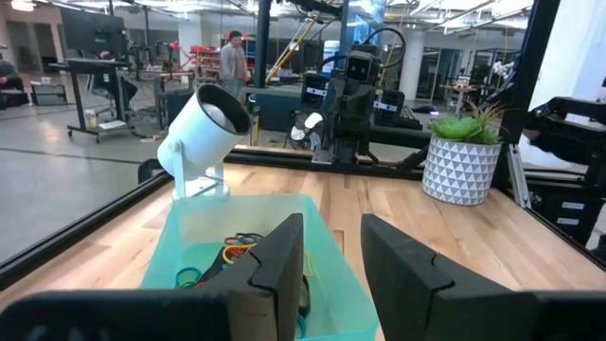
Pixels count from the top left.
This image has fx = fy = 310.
**how far do the fingers have to go forward to get to the translucent green bin seen at [204, 219]**
26.7 centimetres

**what sideways move puts the gripper in line with the translucent green bin seen at [204, 219]?**
14.6 centimetres to the left

